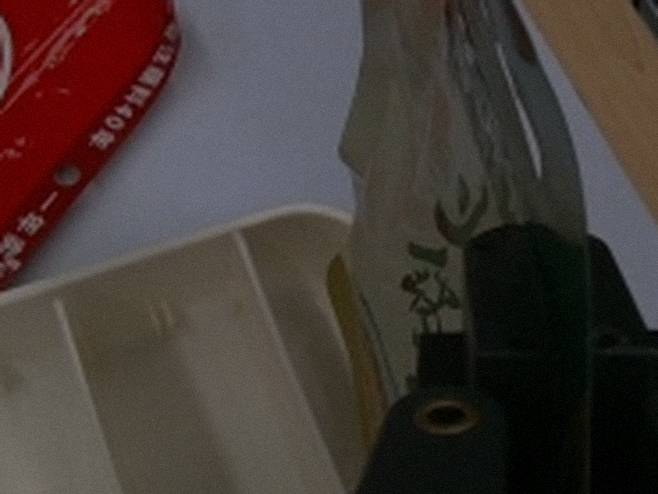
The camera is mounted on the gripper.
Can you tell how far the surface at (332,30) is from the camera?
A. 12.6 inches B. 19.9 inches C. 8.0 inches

A.

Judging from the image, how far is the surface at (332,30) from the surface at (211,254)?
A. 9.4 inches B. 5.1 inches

B.

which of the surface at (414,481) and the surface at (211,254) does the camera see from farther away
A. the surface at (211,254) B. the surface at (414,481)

A.

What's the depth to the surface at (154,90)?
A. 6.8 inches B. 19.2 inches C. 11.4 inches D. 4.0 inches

C.

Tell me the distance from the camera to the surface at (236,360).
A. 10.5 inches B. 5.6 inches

A.

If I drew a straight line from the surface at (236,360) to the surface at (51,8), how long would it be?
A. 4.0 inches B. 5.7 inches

B.

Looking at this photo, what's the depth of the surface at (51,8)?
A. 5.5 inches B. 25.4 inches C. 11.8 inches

C.

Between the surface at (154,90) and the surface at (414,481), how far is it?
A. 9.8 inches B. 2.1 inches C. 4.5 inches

A.

